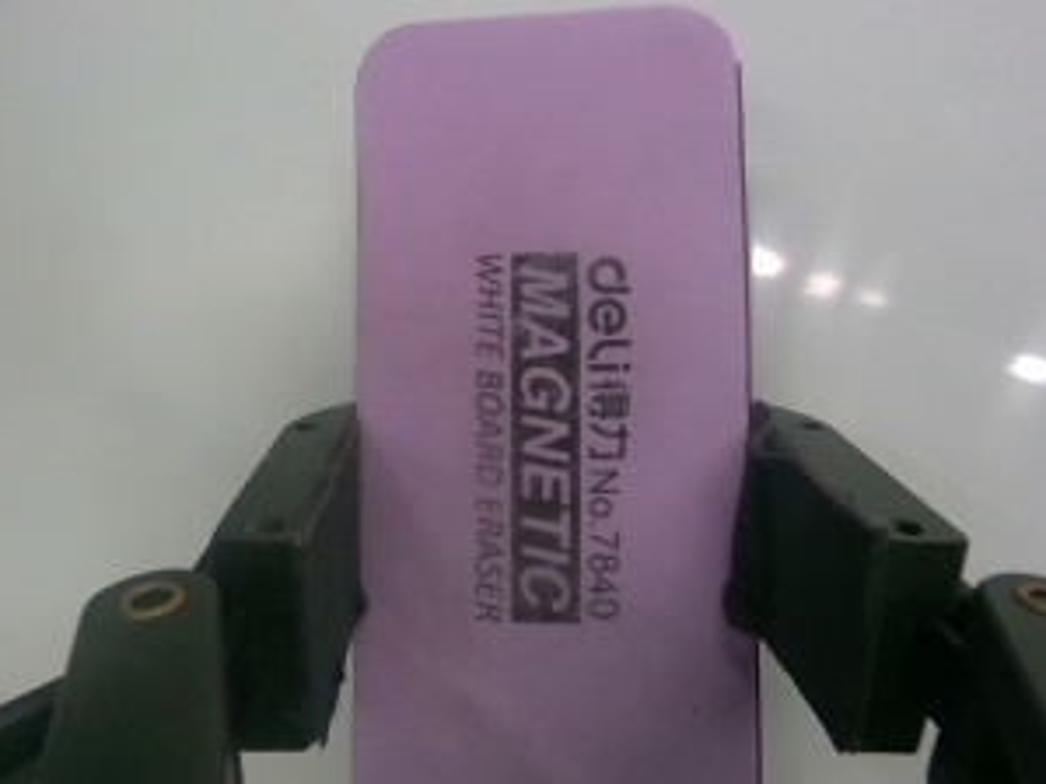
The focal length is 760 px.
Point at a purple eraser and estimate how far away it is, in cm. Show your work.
Pixel: (557, 666)
Edge pixels: (362, 423), (743, 423)
Span in the image = 743 − 362 = 381 px
Actual span ≈ 4.5 cm
Depth = focal length × actual span / span in the image = 760 × 4.5 / 381 = 9.0 cm
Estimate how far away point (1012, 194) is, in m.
0.181
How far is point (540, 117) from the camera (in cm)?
9.0
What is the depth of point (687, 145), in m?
0.088
